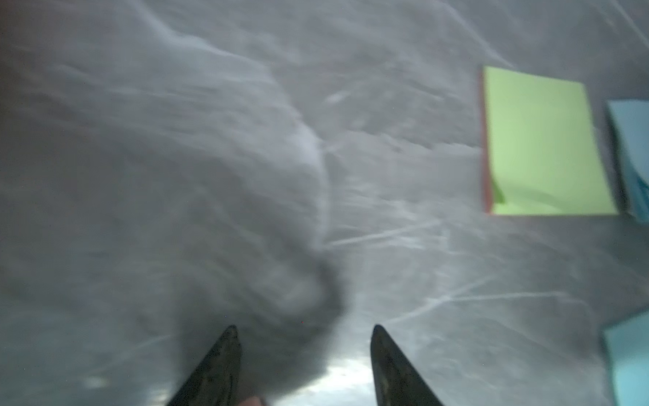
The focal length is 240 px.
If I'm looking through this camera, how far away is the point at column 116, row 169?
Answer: Around 0.086 m
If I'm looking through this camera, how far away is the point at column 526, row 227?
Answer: Around 0.148 m
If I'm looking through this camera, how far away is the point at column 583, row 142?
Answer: Around 0.165 m
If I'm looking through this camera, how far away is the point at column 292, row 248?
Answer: Around 0.105 m
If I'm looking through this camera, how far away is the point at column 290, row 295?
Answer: Around 0.104 m
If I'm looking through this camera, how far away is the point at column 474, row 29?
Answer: Around 0.143 m
